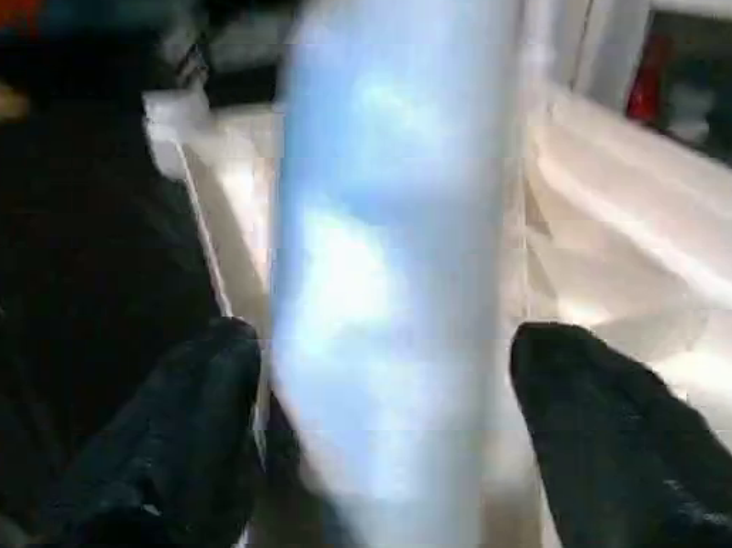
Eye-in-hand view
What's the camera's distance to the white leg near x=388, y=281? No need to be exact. 93 mm.
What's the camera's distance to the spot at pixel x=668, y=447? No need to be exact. 69 mm.
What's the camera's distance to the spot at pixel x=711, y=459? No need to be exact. 67 mm.
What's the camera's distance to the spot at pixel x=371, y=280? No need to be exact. 93 mm.
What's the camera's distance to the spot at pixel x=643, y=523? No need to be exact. 66 mm.
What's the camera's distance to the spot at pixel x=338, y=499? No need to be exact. 87 mm.
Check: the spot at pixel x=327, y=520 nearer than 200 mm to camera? Yes.
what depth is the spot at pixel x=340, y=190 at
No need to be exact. 96 mm.
